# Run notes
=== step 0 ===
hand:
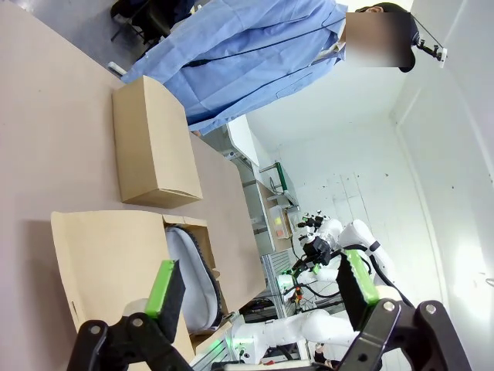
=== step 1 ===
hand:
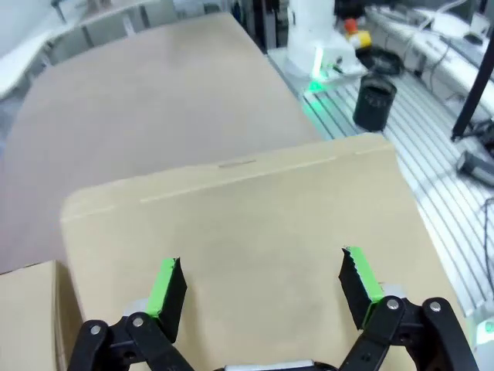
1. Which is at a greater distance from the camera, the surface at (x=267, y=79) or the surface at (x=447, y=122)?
surface at (x=447, y=122)
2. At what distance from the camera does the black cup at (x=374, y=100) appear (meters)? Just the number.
0.52
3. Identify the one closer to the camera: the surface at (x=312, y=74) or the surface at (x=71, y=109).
surface at (x=71, y=109)
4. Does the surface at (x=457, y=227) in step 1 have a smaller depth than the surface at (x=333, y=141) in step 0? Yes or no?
yes
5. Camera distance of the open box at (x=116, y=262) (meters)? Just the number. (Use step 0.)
0.32
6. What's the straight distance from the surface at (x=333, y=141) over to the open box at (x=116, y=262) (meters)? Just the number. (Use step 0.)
3.72
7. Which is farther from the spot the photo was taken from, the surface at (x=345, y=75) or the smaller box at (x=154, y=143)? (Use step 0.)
surface at (x=345, y=75)
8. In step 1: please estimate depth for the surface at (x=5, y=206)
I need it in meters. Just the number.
0.34
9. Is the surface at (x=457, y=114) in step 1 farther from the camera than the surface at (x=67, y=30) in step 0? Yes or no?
no
